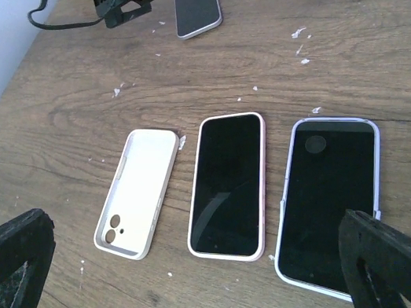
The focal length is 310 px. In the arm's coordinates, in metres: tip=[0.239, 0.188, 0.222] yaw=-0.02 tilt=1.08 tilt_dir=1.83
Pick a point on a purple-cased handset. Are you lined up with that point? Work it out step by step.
Purple-cased handset: at (328, 202)
Going straight down, the gripper lands at: (307, 284)
Error right in the picture ≈ 0.029 m
Error up in the picture ≈ 0.062 m
Picture right, in the arm's axes = (cos(yaw), sin(yaw)) = (cos(-0.02), sin(-0.02)) = (1.000, -0.020)
Picture up, in the arm's axes = (-sin(yaw), cos(yaw)) = (0.020, 1.000)
Move = error right × picture right + error up × picture up = 0.029 × (1.000, -0.020) + 0.062 × (0.020, 1.000) = (0.030, 0.061) m
Target = tip + move = (0.239, 0.188) + (0.030, 0.061) = (0.269, 0.249) m
Distance to move = √(0.030² + 0.061²) = 0.068 m
Lined up (within 0.02 m)? 0.068 ≥ 0.02, so no
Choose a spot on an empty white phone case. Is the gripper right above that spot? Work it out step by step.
Empty white phone case: at (138, 193)
Going straight down, the gripper lands at: (307, 284)
Error right in the picture ≈ -0.178 m
Error up in the picture ≈ 0.102 m
Picture right, in the arm's axes = (cos(yaw), sin(yaw)) = (cos(-0.02), sin(-0.02)) = (1.000, -0.020)
Picture up, in the arm's axes = (-sin(yaw), cos(yaw)) = (0.020, 1.000)
Move = error right × picture right + error up × picture up = -0.178 × (1.000, -0.020) + 0.102 × (0.020, 1.000) = (-0.176, 0.106) m
Target = tip + move = (0.239, 0.188) + (-0.176, 0.106) = (0.063, 0.294) m
Distance to move = √((-0.176)² + 0.106²) = 0.205 m
Lined up (within 0.02 m)? 0.205 ≥ 0.02, so no
